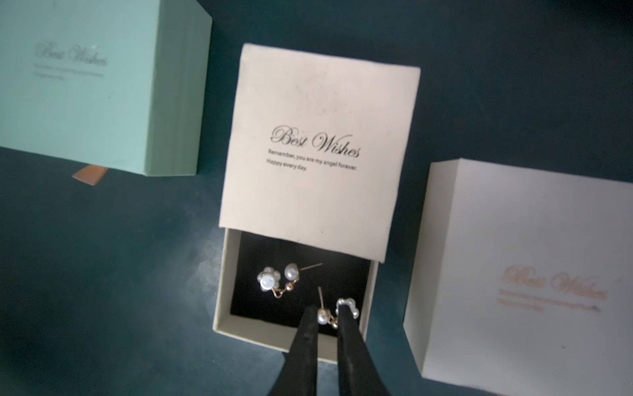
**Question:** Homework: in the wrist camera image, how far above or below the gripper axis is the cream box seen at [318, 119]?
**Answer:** 7.1 cm up.

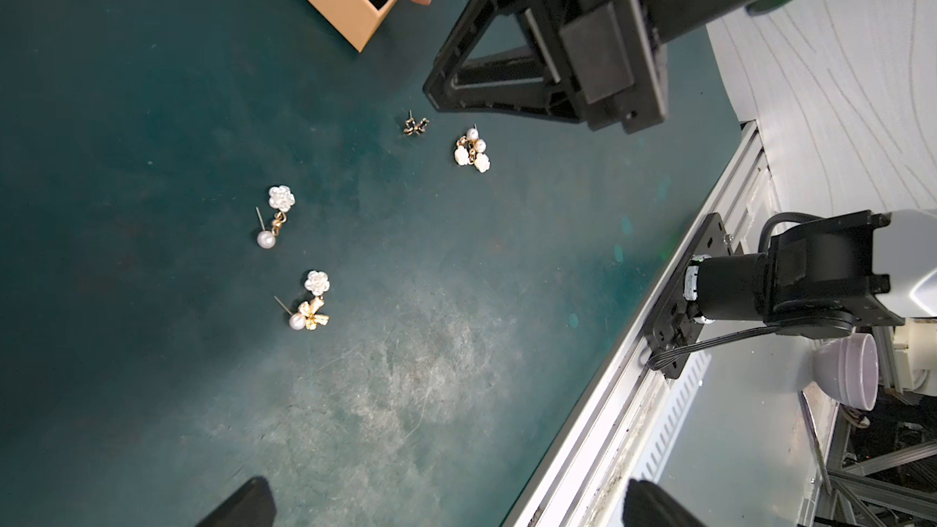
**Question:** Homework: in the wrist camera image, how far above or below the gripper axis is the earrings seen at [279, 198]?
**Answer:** 4.7 cm up.

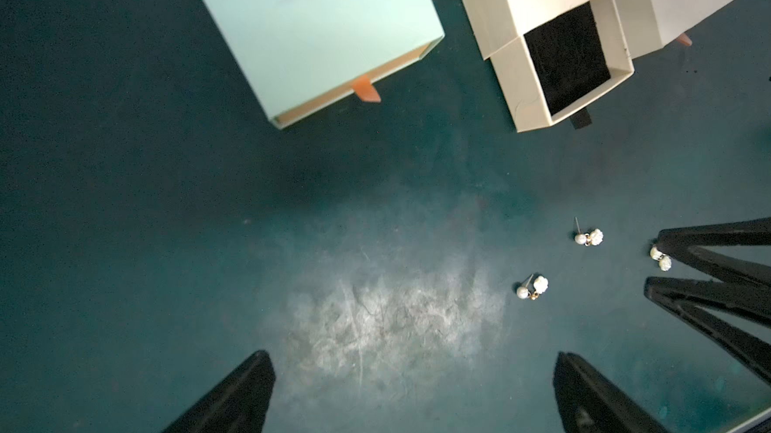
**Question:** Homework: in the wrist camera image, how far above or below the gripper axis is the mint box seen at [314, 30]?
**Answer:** 9.4 cm up.

